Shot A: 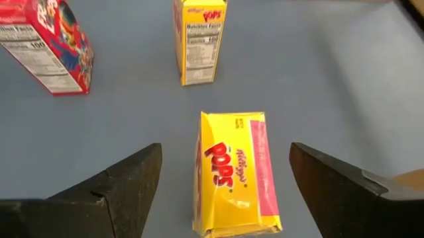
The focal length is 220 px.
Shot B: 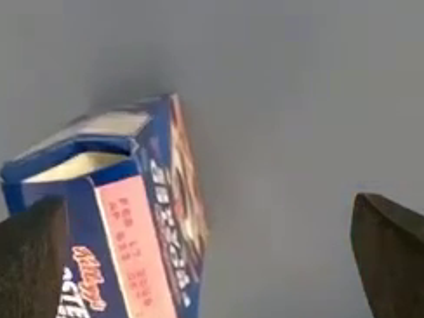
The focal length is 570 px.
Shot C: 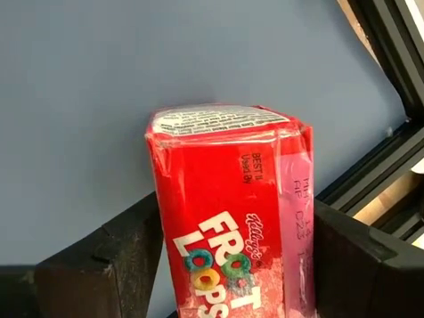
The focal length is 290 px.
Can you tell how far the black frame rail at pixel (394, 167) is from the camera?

8.4 inches

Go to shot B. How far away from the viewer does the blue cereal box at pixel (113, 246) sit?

6.1 inches

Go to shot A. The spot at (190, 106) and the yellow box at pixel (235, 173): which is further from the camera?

the spot at (190, 106)

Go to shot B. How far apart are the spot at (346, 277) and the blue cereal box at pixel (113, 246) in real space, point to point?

6.5 inches

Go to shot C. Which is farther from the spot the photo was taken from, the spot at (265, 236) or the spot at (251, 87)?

the spot at (251, 87)

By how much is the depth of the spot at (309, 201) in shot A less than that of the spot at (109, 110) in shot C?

3.5 inches

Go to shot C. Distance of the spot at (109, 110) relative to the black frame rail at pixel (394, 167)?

8.0 inches

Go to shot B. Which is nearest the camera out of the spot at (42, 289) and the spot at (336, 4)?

the spot at (42, 289)

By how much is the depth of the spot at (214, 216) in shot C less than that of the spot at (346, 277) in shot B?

8.3 inches

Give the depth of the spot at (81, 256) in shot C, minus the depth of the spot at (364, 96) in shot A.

-10.1 inches

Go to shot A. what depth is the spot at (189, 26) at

8.4 inches

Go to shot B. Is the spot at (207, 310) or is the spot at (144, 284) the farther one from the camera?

the spot at (207, 310)

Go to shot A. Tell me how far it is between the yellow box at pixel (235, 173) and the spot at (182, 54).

6.7 inches

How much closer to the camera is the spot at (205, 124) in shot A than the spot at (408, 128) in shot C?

3.4 inches

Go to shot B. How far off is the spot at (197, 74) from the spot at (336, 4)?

2.8 inches

